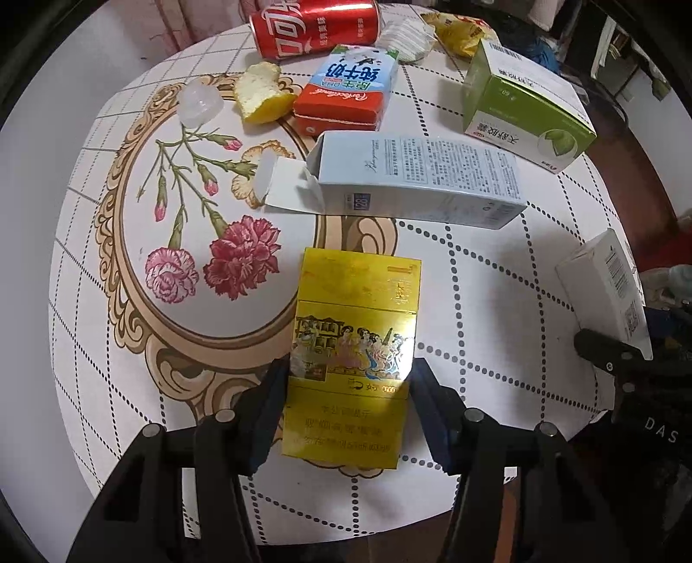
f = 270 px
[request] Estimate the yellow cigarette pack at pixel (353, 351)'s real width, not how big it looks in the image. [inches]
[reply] Approximately 1.9 in
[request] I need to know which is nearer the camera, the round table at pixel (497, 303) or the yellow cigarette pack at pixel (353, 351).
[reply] The yellow cigarette pack
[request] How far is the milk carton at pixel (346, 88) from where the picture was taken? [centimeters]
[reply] Approximately 11.8 cm
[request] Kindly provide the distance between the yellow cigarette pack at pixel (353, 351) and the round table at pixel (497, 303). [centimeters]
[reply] Approximately 8.1 cm
